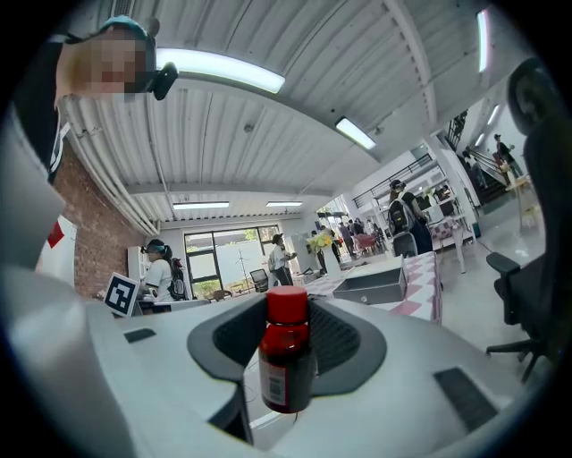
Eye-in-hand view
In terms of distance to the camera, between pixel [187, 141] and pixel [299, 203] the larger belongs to pixel [299, 203].
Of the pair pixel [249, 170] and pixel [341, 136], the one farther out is pixel [249, 170].
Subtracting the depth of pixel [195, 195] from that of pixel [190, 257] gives 1.00 m.
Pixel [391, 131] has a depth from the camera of 2.24 m.
